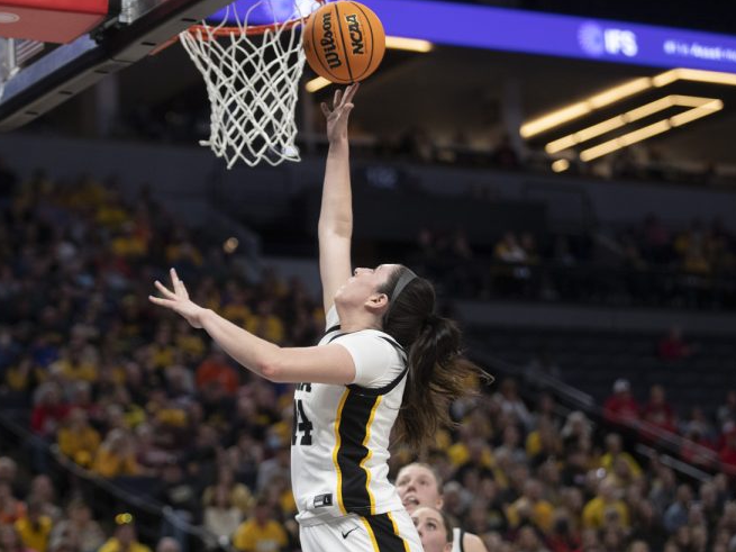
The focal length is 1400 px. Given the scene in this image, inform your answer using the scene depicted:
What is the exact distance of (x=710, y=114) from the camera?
26.2 metres

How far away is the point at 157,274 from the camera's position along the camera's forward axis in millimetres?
16795

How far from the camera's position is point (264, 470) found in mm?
12383

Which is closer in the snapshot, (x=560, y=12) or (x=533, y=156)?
(x=560, y=12)

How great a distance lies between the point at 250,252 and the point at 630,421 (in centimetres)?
596

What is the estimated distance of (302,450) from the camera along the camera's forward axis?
4512mm

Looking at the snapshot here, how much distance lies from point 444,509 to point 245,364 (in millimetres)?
7417

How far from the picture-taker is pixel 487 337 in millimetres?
20178

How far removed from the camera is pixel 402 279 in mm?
4663

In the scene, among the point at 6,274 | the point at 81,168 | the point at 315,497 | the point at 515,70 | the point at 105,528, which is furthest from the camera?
the point at 515,70

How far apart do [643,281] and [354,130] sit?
24.2ft

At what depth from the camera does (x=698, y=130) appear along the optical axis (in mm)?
28223

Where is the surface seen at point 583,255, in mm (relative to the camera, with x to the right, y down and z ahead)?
(3535, -332, 22972)

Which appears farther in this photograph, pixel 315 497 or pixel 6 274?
pixel 6 274

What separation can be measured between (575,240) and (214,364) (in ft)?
32.2

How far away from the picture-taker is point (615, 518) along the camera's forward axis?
1272 cm

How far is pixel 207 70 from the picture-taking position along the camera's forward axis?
6.61 m

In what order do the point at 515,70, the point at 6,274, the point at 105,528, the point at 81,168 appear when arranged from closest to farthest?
the point at 105,528, the point at 6,274, the point at 81,168, the point at 515,70

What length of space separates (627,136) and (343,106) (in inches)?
919

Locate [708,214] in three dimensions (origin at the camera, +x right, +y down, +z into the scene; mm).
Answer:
(6104, -1109, 25156)

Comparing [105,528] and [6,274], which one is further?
[6,274]

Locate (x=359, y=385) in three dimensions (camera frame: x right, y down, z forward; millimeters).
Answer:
(-28, 343, 4410)

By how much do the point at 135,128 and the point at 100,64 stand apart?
16.3 meters
